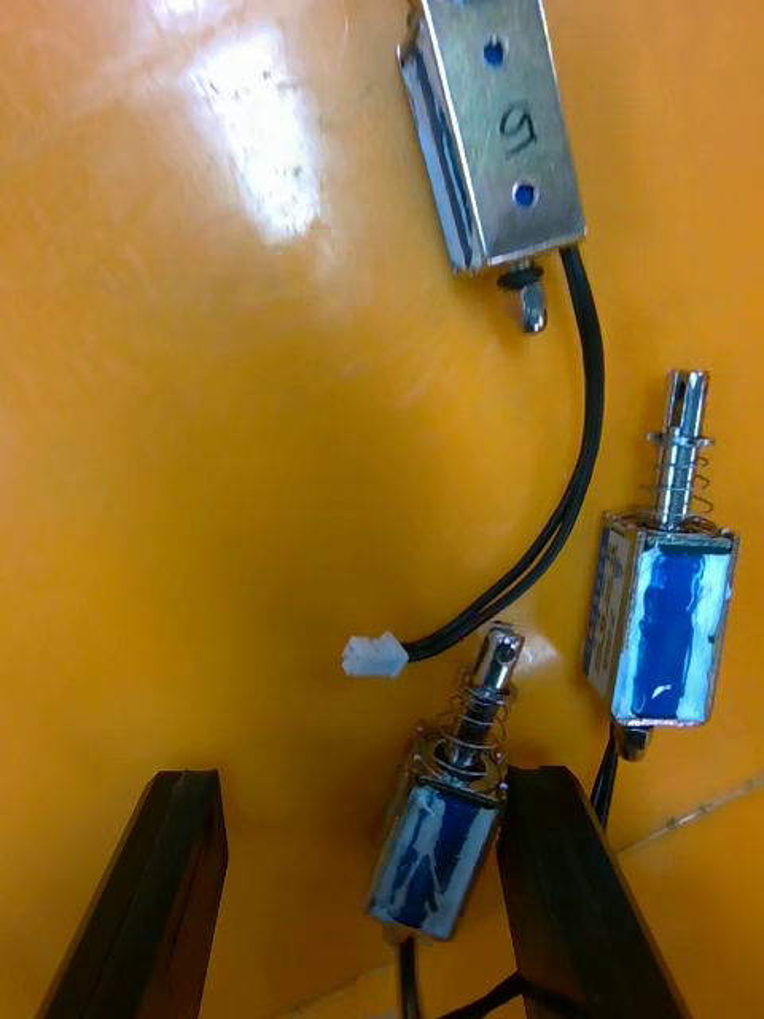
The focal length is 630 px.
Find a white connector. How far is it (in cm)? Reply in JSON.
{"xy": [389, 656], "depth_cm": 10.0}
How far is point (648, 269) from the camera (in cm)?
9.1
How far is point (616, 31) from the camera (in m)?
0.08
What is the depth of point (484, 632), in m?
0.10
